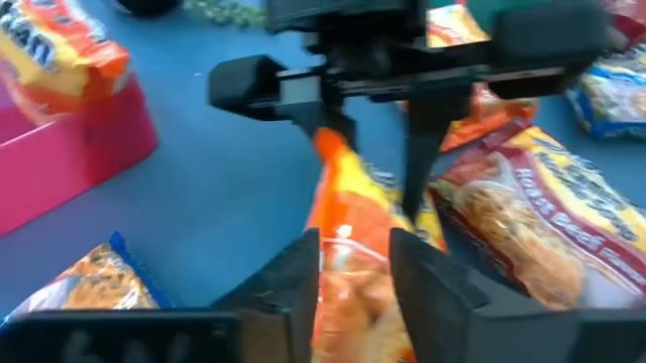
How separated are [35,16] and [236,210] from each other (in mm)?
143

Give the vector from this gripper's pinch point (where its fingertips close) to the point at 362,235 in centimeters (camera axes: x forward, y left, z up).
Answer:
(1.7, -0.4, 0.0)

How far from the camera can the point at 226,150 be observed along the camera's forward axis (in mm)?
250

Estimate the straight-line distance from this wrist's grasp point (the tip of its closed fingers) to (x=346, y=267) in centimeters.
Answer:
1.5

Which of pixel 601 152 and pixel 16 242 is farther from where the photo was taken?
pixel 601 152

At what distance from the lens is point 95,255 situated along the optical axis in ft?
0.593

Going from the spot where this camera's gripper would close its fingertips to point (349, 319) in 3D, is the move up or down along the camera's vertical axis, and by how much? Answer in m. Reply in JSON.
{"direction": "down", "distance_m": 0.028}

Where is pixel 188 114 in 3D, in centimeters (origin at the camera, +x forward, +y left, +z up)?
(26.5, 11.2, 5.7)

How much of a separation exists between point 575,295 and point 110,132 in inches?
11.14

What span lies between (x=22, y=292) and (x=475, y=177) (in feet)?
0.934

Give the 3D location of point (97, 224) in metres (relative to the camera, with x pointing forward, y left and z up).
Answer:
(0.215, 0.152, -0.026)

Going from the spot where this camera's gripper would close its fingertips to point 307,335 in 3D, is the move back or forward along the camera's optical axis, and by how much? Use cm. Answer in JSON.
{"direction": "back", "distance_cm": 2.9}

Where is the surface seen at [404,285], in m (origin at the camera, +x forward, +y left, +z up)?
(0.091, -0.022, -0.028)

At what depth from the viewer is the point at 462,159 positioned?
23.7 centimetres

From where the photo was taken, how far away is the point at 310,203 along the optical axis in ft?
0.765

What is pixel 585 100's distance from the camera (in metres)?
0.275

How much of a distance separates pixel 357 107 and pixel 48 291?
23.7 centimetres

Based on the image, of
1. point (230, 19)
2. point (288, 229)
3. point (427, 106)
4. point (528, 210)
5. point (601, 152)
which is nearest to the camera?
point (427, 106)

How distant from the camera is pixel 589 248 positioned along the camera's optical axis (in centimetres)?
17.7

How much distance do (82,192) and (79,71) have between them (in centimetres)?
10.4

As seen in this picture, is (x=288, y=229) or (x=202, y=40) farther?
(x=202, y=40)

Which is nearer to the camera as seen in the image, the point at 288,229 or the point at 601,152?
the point at 288,229

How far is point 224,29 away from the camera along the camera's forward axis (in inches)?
12.50

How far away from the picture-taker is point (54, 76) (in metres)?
0.159

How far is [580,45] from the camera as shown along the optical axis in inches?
4.57

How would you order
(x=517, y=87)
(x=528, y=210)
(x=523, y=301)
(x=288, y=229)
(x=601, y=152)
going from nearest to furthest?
(x=523, y=301), (x=517, y=87), (x=528, y=210), (x=288, y=229), (x=601, y=152)
